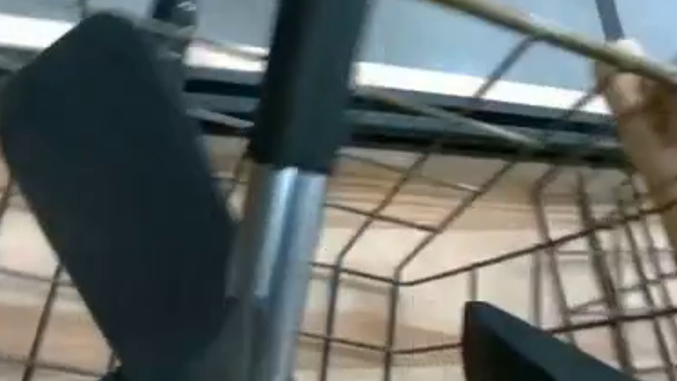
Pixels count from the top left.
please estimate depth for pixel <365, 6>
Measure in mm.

Along the camera's viewing axis, pixel <365, 6> is 118 millimetres out.

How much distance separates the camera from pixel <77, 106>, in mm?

Pixel <77, 106> has a depth from the camera of 142 millimetres.

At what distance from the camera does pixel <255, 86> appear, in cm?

The depth of pixel <255, 86> is 24.4 centimetres.

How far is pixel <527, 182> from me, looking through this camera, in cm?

From the lens, pixel <527, 182> is about 29.4 centimetres away.

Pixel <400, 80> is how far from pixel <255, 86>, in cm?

The 3D distance between pixel <255, 86> and pixel <400, 80> comes to 7.4 centimetres.

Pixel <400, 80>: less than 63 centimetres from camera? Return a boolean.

True

